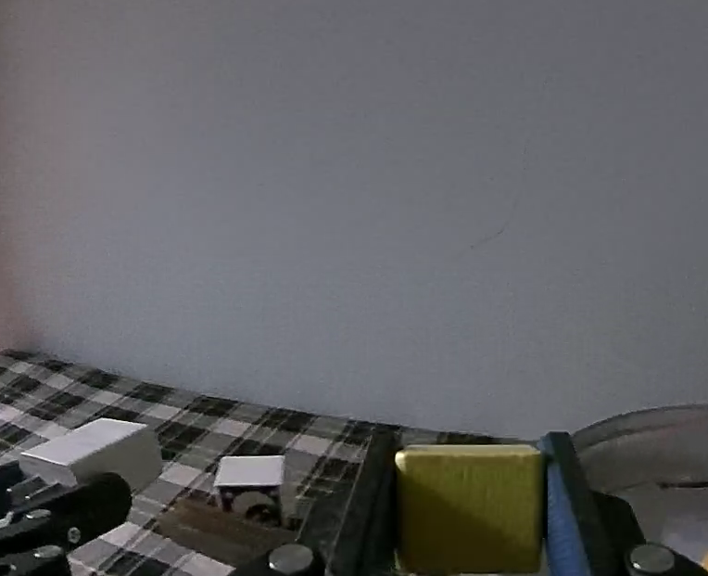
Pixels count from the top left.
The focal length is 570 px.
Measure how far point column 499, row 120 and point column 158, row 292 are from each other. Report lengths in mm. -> About 315 mm
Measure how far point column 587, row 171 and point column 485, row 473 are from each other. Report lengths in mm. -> About 279 mm
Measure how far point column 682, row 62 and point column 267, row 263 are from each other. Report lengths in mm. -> About 323 mm
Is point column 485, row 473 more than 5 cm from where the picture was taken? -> Yes
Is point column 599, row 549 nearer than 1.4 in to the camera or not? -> No
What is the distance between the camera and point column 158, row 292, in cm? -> About 47.7 cm
